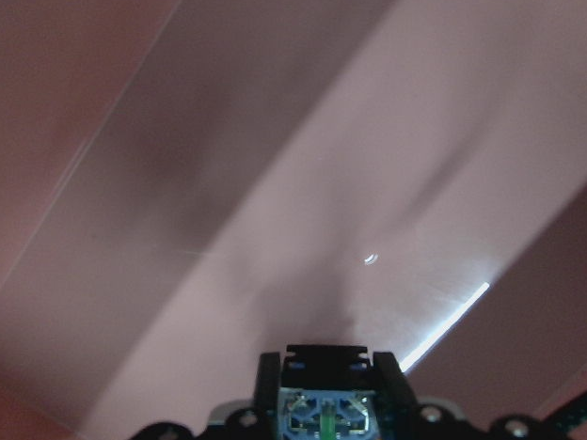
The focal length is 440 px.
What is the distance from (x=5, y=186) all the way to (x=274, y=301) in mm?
114

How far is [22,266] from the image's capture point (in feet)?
0.577

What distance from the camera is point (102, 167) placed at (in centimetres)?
16.6

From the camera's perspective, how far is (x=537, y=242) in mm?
171

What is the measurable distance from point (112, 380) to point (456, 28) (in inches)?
7.72

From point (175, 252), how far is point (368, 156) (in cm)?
8.4

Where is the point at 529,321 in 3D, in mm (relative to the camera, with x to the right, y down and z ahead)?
(97, 42, 179)

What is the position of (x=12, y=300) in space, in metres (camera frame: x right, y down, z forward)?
(-0.116, 0.033, 0.180)

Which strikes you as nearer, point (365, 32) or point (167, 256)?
point (365, 32)

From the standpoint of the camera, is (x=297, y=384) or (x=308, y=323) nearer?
(x=297, y=384)

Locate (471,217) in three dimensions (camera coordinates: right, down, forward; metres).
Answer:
(0.069, -0.001, 0.169)

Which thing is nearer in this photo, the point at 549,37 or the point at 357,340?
the point at 549,37

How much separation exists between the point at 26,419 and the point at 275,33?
19.1 centimetres

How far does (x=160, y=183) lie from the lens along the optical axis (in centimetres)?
16.7

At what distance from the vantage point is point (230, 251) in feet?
0.570

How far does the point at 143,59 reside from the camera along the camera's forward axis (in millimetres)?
155

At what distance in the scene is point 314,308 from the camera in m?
0.180

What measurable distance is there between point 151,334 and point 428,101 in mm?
144

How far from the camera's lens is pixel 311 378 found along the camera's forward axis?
0.487 ft

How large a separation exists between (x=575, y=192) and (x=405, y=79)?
78 millimetres

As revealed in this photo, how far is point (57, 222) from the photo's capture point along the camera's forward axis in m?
0.171
